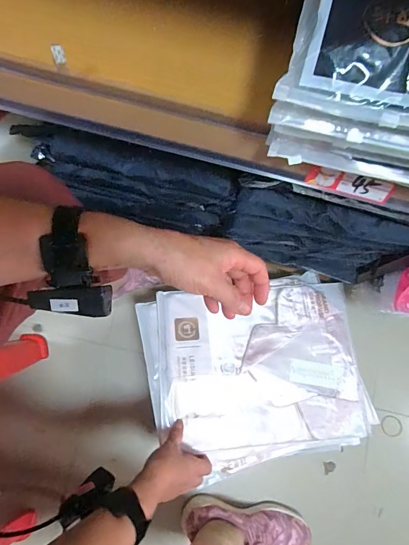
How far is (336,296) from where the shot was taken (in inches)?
27.18

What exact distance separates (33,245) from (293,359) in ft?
1.58

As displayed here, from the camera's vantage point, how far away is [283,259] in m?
0.64

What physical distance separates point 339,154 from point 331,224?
0.17 meters

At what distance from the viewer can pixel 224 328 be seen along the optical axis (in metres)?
0.64

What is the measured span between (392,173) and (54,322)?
2.337 feet

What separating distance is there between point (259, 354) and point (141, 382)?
0.979 ft

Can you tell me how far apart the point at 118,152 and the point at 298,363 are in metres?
0.45

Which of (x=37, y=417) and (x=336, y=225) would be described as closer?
(x=336, y=225)

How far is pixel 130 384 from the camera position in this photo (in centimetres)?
79.2

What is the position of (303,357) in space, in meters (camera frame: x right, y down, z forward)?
(0.174, 0.150, 0.640)

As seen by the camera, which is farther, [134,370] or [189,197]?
[134,370]

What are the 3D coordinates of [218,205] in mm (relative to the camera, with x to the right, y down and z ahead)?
(20, -95, 514)

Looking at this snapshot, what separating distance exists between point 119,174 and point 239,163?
0.20 m

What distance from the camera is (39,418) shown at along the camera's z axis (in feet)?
2.51

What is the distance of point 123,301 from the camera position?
31.30 inches

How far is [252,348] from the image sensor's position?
24.79 inches

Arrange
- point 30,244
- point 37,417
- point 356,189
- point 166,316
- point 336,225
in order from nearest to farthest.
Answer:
point 30,244 → point 356,189 → point 336,225 → point 166,316 → point 37,417

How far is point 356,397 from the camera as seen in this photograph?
0.64m

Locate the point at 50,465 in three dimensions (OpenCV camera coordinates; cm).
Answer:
(-31.3, 39.2, 73.6)

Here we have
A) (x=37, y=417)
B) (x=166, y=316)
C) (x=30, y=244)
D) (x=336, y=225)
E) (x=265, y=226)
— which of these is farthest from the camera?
(x=37, y=417)

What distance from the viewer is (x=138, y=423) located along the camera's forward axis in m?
0.77

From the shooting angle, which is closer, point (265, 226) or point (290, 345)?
point (265, 226)
